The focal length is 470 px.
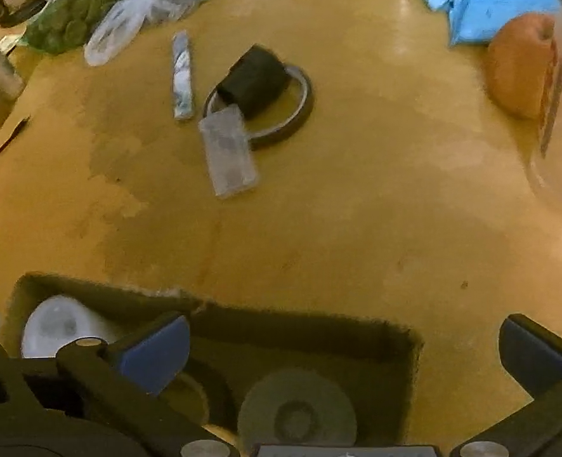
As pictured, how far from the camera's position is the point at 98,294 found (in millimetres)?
254

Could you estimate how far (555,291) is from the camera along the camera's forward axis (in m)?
0.249

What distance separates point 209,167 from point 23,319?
0.562 feet

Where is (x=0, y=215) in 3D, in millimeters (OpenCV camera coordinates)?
(-276, -9, 407)

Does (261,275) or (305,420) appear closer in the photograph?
(305,420)

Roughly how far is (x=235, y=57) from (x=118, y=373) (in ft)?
1.259

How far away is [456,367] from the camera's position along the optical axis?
9.71 inches

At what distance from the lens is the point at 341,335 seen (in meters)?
0.223

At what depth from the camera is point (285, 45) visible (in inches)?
16.11

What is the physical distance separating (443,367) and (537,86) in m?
0.189

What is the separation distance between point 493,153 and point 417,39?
135mm

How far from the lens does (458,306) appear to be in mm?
263

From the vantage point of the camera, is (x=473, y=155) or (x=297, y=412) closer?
(x=297, y=412)

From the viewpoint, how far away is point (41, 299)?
26.7 cm

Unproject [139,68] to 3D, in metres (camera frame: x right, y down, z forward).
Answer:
(-0.148, -0.158, 0.450)

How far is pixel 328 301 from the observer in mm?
287

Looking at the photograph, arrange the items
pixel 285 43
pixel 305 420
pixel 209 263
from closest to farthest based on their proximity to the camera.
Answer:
pixel 305 420, pixel 209 263, pixel 285 43

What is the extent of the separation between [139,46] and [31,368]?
18.16 inches

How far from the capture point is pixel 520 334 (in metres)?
0.112

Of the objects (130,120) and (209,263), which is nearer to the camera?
(209,263)

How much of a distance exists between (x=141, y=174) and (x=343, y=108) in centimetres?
17.0

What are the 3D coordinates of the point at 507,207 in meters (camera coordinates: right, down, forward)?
(0.145, -0.012, 0.282)

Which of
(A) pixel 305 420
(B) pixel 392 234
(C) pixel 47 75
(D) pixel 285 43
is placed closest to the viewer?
(A) pixel 305 420
